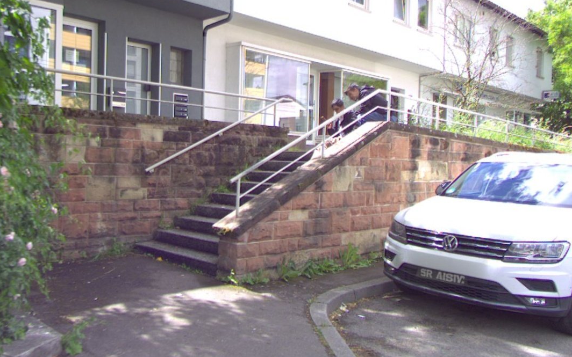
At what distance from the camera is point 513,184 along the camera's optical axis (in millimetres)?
7556

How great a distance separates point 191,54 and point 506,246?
8.91 metres

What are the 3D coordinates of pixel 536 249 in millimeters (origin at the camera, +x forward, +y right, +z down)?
(5254, 2175, 602)

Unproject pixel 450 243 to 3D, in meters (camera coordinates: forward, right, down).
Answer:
(5.46, 1.52, 0.60)

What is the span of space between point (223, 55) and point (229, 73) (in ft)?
1.54

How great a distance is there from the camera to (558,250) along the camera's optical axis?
17.4ft

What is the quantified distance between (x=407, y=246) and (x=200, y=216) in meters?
2.82

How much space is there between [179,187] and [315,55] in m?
8.99

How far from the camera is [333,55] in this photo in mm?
16955

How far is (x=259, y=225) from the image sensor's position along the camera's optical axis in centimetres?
581

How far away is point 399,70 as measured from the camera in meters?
20.2

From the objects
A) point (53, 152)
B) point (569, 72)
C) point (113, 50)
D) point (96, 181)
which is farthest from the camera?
point (569, 72)

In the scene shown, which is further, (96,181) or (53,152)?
(96,181)

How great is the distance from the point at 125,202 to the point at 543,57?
28.2 meters

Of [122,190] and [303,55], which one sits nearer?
[122,190]

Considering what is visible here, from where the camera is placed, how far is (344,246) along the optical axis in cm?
708

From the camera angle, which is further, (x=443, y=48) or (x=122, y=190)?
(x=443, y=48)

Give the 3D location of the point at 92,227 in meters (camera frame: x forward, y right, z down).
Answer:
(6.48, -2.45, 0.61)

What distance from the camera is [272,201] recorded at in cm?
601

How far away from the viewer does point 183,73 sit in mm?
12522

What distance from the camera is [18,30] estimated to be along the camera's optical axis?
3.76 metres

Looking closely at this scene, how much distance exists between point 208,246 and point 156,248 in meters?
0.71

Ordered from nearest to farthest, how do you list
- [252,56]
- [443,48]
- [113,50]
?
[113,50]
[252,56]
[443,48]
